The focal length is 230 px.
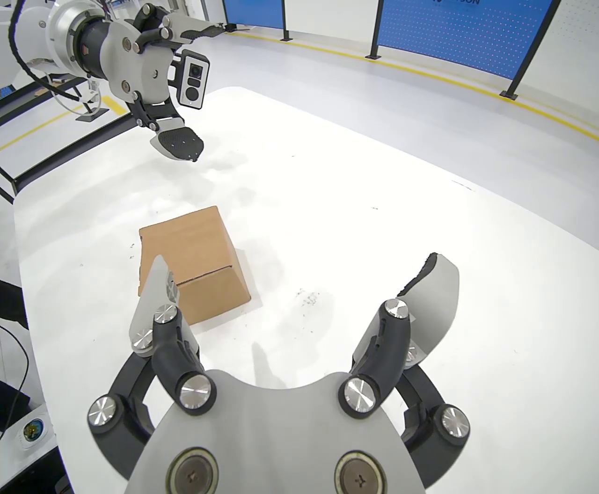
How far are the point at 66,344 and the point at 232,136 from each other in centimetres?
42.0

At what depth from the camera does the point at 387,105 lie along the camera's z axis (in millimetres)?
1712

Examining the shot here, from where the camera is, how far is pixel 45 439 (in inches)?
18.14

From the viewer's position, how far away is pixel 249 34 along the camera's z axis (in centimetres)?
311.2

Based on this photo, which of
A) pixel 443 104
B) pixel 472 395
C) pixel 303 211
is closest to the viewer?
pixel 472 395

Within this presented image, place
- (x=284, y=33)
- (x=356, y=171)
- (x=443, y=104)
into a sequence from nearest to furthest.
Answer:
(x=356, y=171) → (x=443, y=104) → (x=284, y=33)

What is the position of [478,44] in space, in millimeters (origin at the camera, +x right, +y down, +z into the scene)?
(1680, -1708, 1667)

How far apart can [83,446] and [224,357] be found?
15.1 cm

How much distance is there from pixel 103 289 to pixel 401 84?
253.4 centimetres

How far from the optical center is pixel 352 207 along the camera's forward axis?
322 millimetres

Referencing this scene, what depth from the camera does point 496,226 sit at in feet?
0.916

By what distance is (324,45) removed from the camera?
2584 millimetres

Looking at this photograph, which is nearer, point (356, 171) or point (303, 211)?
point (303, 211)

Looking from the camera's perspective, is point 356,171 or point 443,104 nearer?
point 356,171

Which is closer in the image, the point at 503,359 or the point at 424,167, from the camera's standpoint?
the point at 503,359

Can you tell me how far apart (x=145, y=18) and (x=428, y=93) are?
232.8 centimetres

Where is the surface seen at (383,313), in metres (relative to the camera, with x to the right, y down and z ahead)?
(0.036, 0.025, 0.080)

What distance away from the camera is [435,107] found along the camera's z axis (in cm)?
165.4

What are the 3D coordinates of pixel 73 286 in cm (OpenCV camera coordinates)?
(-28.3, 5.7, 30.0)

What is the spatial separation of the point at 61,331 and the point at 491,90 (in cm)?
297.4

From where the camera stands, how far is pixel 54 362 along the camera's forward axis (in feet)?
0.802

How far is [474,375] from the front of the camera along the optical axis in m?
0.194

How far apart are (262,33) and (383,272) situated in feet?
13.771
